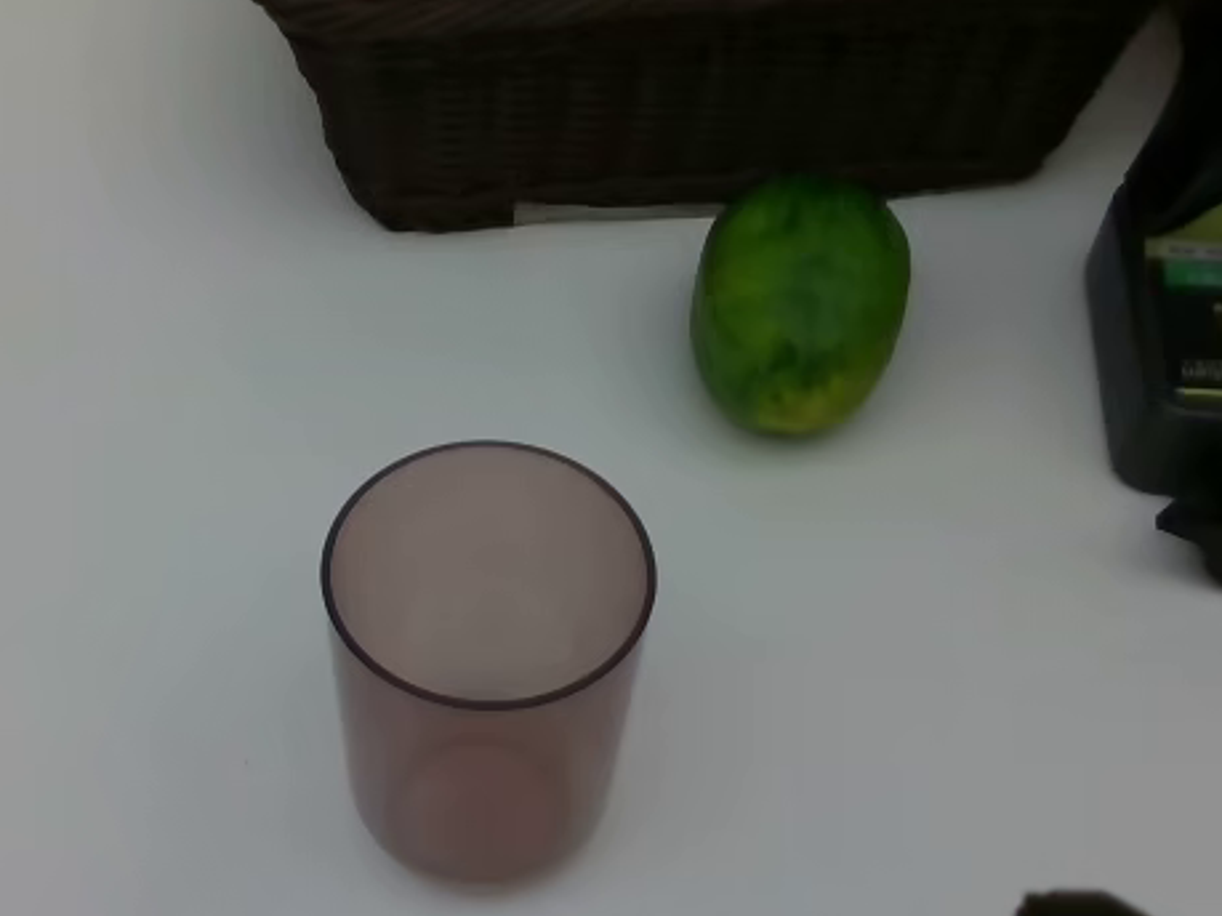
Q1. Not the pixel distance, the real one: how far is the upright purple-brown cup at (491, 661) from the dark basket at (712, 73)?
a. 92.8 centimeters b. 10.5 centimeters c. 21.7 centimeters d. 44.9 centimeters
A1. c. 21.7 centimeters

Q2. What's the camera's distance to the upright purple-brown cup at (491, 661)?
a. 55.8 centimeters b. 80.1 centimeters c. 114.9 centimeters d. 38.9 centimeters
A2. d. 38.9 centimeters

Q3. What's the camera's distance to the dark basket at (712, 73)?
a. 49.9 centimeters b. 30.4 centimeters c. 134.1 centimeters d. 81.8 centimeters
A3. a. 49.9 centimeters

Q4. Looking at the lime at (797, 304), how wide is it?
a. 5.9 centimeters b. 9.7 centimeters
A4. a. 5.9 centimeters

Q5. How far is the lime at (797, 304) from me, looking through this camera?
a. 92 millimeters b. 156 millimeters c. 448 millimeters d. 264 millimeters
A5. c. 448 millimeters

